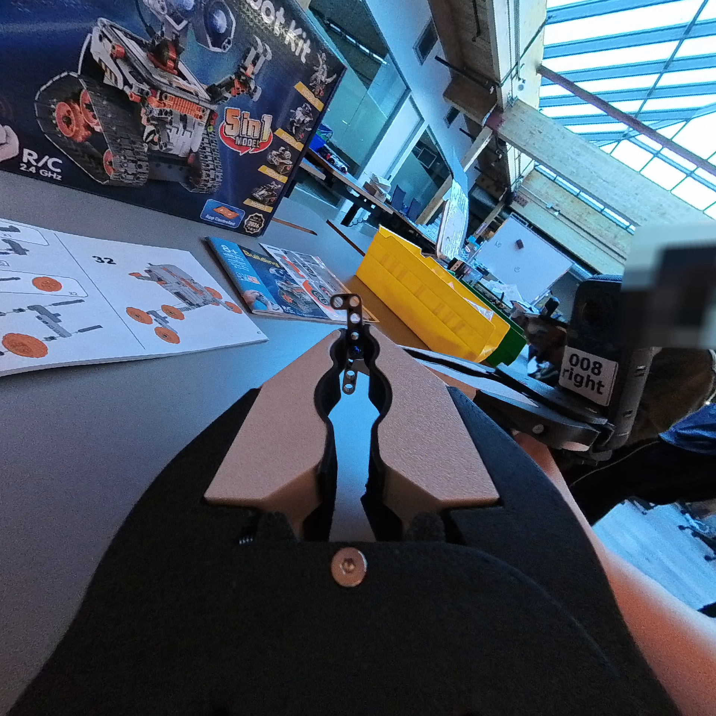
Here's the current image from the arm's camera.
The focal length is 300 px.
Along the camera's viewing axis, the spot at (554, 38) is 4.50 m out.
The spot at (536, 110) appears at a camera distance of 5.00 m.
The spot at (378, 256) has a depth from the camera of 0.56 m.
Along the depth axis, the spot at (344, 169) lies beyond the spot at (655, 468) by 1.69 m.
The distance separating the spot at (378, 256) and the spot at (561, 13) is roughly 6.40 m.
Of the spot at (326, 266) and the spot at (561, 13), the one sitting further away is the spot at (561, 13).
